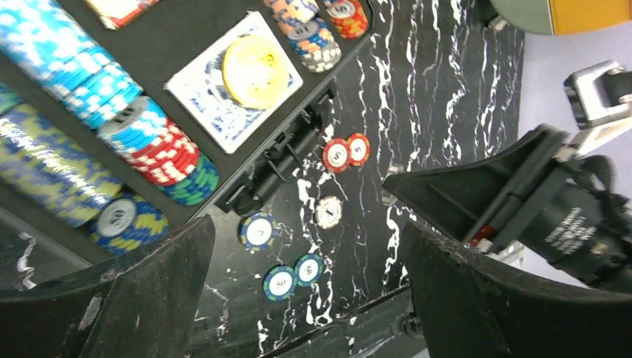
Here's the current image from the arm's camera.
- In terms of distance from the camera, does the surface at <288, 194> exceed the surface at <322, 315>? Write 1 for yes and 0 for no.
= 0
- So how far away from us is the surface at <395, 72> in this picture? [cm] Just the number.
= 41.9
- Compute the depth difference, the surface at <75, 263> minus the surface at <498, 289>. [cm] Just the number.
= 13.2
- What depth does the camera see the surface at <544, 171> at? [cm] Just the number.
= 21.0
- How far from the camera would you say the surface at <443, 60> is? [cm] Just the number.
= 47.5
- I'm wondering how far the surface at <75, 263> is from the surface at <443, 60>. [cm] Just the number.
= 49.8
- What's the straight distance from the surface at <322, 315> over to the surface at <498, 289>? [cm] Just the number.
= 36.5
